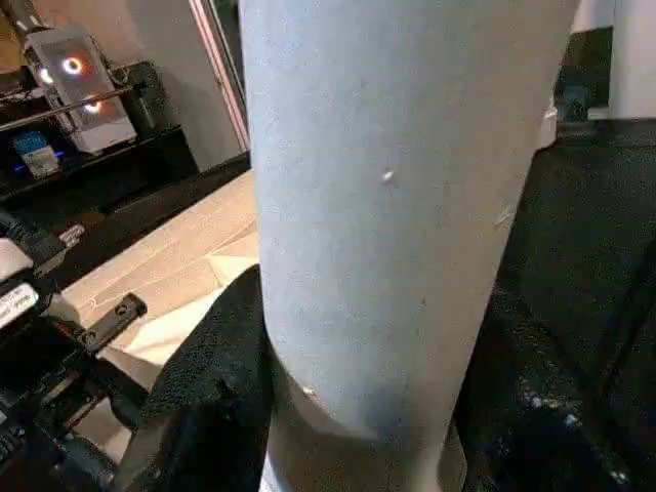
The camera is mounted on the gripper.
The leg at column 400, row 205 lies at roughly 5.3 centimetres from the camera.
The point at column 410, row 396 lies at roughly 7.0 centimetres from the camera.
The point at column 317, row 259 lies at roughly 6.0 centimetres from the camera.
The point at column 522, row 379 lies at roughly 6.5 centimetres from the camera.
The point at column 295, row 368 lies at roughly 7.3 centimetres from the camera.
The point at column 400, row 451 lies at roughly 7.7 centimetres from the camera.
